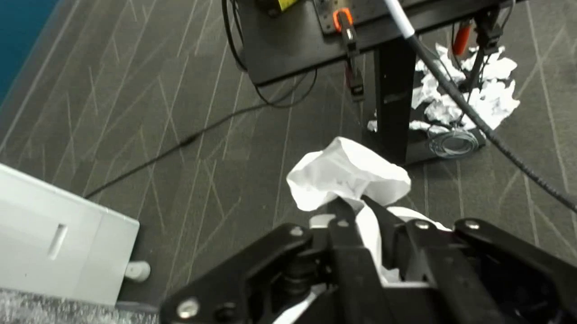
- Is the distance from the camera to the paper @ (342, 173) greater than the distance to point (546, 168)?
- no
